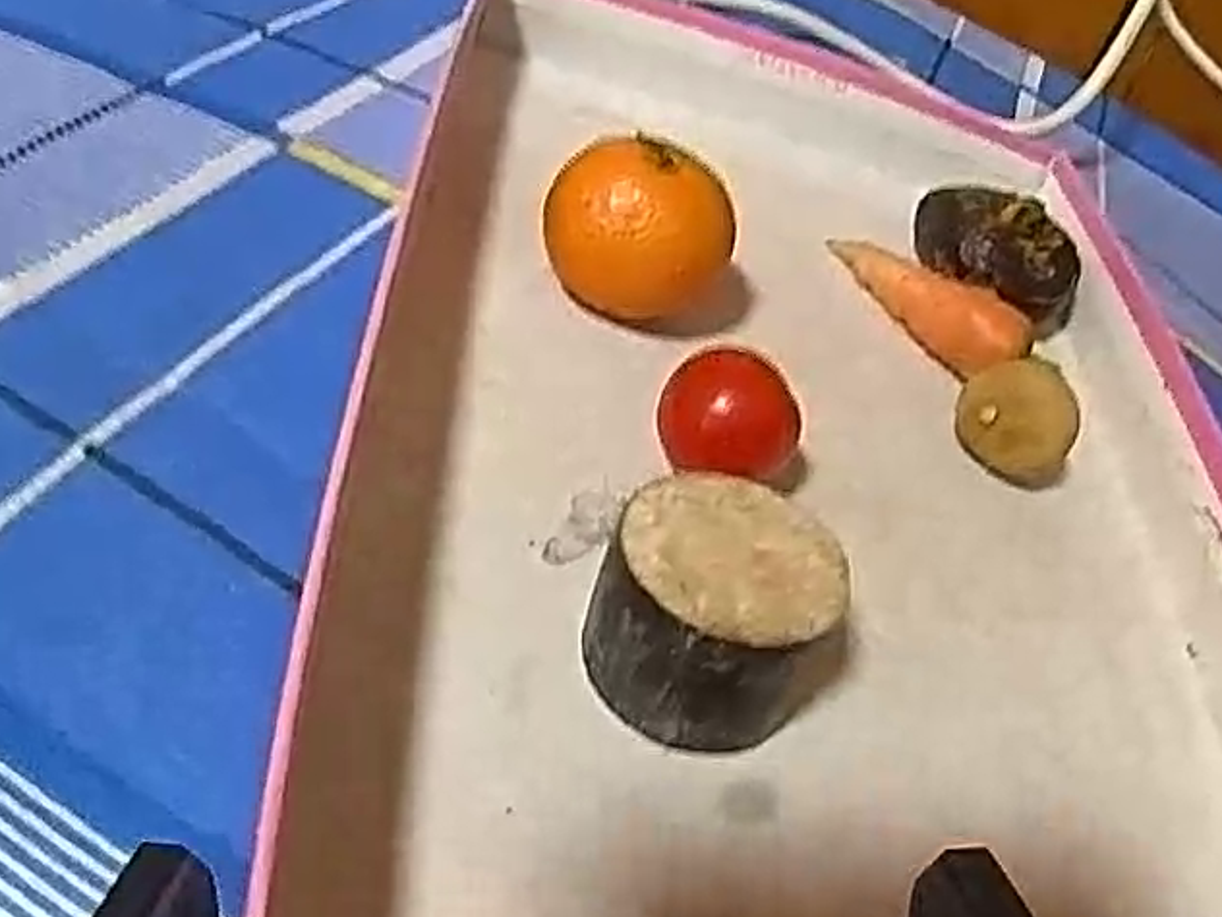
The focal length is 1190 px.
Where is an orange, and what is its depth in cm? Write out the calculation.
Position in the image: (639, 219)
Edges: (561, 167), (707, 287)
Size in the image = √((707 − 561)² + (287 − 167)²) = 189 px
Actual size ≈ 3.9 cm
Depth = focal length × actual size ÷ size in the image = 1190 × 3.9 ÷ 189 = 24.6 cm
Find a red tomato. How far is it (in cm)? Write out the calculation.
Position in the image: (724, 411)
Edges: (659, 402), (799, 420)
Size in the image = √((799 − 659)² + (420 − 402)²) = 141 px
Actual size ≈ 2.6 cm
Depth = focal length × actual size ÷ size in the image = 1190 × 2.6 ÷ 141 = 21.9 cm
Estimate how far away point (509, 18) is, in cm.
31.6
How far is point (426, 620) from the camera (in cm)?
18.4
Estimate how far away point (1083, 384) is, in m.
0.30
